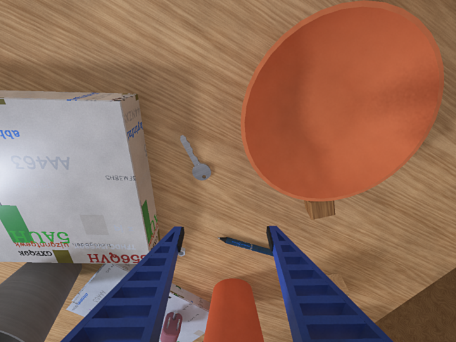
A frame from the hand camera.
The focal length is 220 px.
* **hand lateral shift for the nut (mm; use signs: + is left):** 53
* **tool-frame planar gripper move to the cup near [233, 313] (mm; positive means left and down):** [-8, 165]
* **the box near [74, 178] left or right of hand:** left
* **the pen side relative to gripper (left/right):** right
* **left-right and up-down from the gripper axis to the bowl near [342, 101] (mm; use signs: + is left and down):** [-99, -59]
